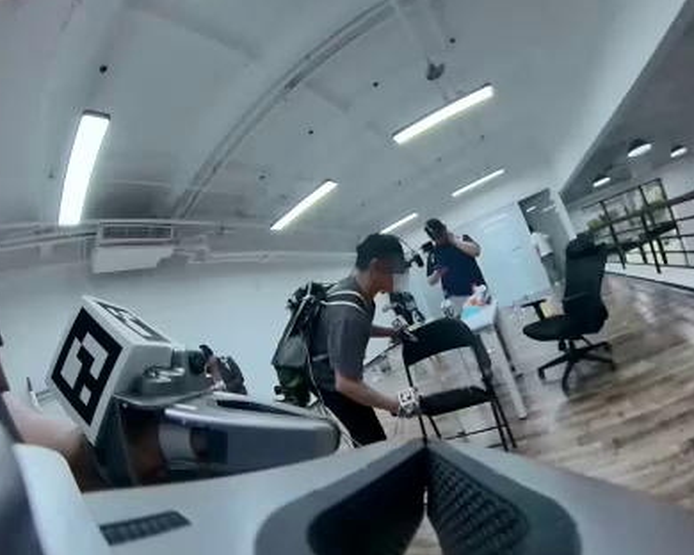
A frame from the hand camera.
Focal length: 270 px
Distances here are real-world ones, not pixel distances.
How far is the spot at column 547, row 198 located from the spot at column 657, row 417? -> roughly 427.3 cm
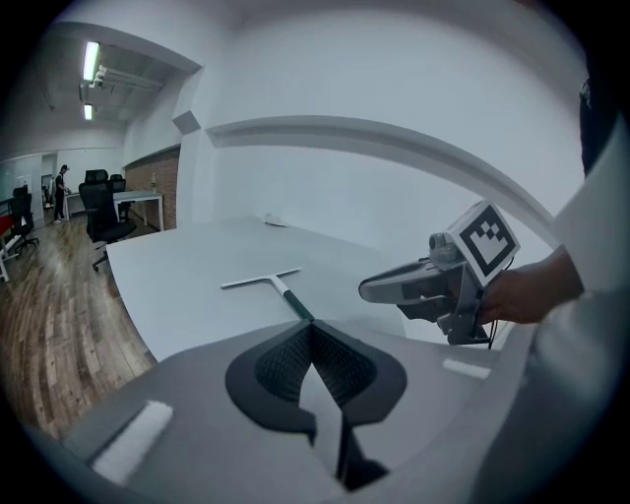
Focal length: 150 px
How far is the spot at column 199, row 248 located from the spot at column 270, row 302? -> roughly 37.6 cm
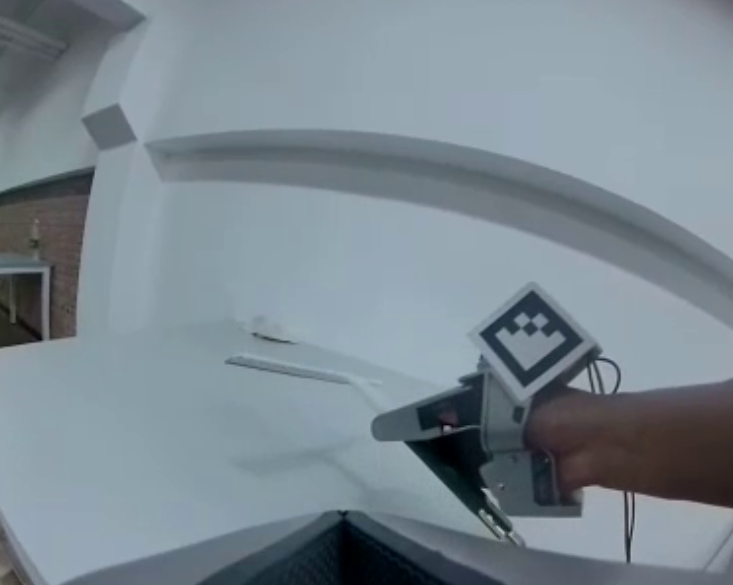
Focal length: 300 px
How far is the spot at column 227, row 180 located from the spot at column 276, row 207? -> roughly 30.8 cm
